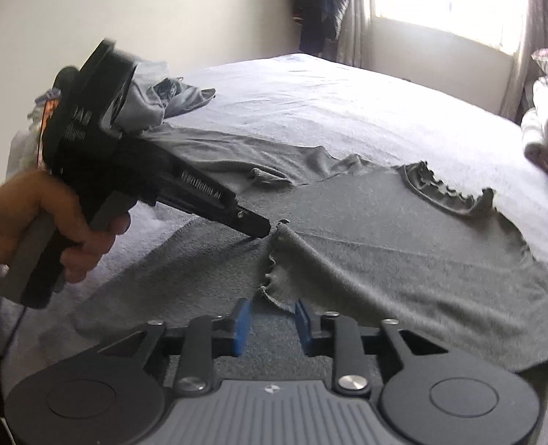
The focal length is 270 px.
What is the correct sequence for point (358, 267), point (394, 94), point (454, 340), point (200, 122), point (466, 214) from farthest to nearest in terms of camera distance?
point (394, 94) → point (200, 122) → point (466, 214) → point (358, 267) → point (454, 340)

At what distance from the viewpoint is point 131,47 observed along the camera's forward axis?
4.248 feet

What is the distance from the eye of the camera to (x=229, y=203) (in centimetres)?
18.0

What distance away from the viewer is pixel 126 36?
4.016 ft

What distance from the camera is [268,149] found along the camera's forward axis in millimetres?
414

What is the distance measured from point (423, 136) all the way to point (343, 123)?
18.7 cm

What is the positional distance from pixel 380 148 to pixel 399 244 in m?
0.251

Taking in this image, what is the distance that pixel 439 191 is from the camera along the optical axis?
32.1cm

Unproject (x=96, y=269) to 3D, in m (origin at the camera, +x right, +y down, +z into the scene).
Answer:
(-0.169, 0.042, 0.218)

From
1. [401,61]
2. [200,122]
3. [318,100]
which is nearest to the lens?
[200,122]

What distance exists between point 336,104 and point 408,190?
1.391 ft

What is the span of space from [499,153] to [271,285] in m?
0.701

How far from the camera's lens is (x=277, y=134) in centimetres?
46.2

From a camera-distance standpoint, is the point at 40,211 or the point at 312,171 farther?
the point at 312,171

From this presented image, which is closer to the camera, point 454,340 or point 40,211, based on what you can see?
point 40,211

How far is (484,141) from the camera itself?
576mm

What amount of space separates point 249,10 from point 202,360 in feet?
8.062

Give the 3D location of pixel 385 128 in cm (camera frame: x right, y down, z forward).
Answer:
(24.1, -20.7, 53.3)

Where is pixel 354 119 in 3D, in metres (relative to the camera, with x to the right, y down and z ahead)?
(0.177, -0.228, 0.556)

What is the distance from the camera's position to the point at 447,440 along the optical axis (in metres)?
0.031

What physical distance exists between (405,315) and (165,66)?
875mm

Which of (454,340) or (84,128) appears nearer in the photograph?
(84,128)

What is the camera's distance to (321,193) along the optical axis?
1.028ft
